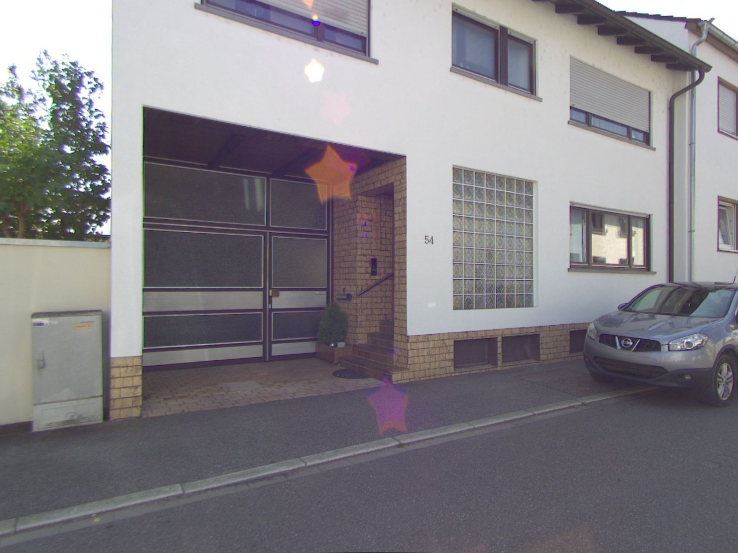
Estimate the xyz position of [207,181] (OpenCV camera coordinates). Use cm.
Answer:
(-276, -156, 784)

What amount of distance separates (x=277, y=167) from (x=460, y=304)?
3865mm

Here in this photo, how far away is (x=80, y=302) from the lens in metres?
5.03

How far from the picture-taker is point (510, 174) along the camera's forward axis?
26.7ft

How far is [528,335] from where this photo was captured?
27.7ft

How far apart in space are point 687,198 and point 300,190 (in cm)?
911

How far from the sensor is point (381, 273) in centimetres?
843

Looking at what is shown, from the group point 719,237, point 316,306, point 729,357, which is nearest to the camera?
point 729,357

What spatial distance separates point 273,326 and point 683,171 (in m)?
10.2

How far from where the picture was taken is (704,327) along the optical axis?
230 inches

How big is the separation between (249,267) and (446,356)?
3732mm

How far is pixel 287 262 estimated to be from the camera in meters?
8.51

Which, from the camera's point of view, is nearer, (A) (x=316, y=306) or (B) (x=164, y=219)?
(B) (x=164, y=219)

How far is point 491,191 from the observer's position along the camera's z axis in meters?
7.97

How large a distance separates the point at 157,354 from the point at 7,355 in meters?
2.69

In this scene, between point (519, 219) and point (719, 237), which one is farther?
point (719, 237)

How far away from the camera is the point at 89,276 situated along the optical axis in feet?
16.7

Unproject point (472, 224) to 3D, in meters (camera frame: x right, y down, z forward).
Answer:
(1.81, -0.88, 7.92)

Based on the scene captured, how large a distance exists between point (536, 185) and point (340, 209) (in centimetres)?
368

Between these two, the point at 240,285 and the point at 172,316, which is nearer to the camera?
the point at 172,316

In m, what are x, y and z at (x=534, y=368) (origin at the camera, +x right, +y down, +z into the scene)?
(2.82, 1.52, 7.68)

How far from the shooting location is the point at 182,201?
7547 mm

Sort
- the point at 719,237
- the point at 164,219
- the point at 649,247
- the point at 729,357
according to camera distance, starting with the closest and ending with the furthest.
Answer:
the point at 729,357 < the point at 164,219 < the point at 649,247 < the point at 719,237
